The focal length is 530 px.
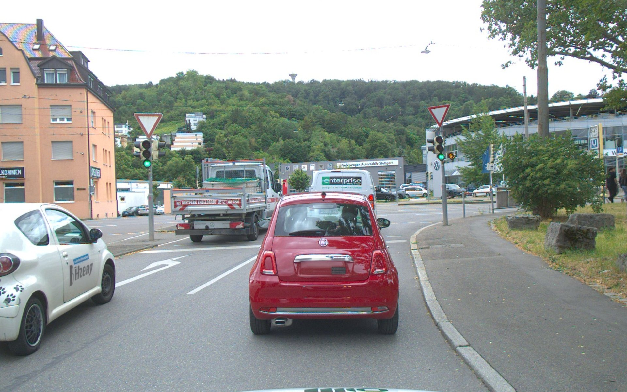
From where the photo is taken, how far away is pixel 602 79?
73.9 ft

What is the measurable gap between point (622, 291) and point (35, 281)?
277 inches

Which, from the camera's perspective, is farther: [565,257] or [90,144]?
[90,144]

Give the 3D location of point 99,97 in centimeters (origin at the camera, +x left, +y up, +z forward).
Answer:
(2228, 925, 5348)

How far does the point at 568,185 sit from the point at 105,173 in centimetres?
5058

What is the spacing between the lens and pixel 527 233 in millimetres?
13068

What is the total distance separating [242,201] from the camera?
14089 mm

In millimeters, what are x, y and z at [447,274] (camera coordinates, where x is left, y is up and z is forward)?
(-2138, -1288, 8737)

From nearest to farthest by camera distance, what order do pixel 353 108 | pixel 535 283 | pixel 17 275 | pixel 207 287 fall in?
pixel 17 275
pixel 535 283
pixel 207 287
pixel 353 108

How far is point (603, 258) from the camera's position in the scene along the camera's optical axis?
854cm

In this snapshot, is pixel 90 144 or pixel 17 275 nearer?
pixel 17 275

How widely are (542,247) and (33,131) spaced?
4827 cm

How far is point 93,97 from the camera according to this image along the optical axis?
170ft

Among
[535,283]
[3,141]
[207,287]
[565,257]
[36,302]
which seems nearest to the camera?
[36,302]

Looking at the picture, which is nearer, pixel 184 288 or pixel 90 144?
pixel 184 288

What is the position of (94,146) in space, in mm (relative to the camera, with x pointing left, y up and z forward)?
(22203, 4348, 52350)

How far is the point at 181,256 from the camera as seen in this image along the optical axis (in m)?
12.4

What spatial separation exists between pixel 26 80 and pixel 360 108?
1249 inches

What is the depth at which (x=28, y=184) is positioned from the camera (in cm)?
4734

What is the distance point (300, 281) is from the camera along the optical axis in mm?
5196

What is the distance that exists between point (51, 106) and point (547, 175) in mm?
45392

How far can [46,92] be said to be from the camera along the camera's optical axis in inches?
1890

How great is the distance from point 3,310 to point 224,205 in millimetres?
9471
